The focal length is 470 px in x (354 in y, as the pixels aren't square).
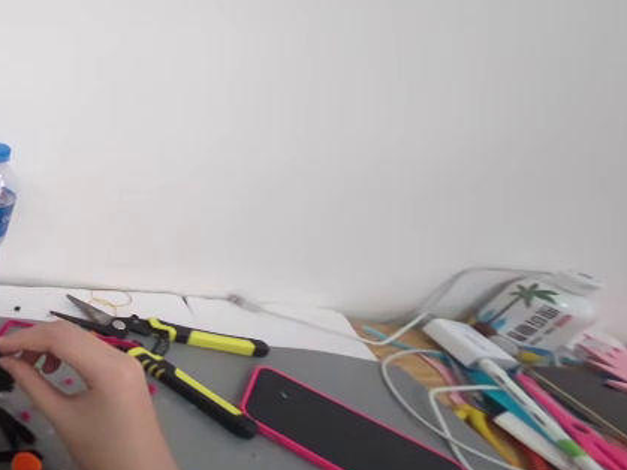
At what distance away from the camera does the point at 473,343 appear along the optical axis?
0.716m

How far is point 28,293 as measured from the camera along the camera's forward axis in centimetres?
46.5

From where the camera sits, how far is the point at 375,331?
0.699 metres

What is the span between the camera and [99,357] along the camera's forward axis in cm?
28.8

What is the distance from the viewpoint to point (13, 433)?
0.340 meters

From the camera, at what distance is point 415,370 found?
665mm

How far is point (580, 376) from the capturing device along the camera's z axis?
2.535 feet

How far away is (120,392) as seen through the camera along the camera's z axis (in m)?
0.286
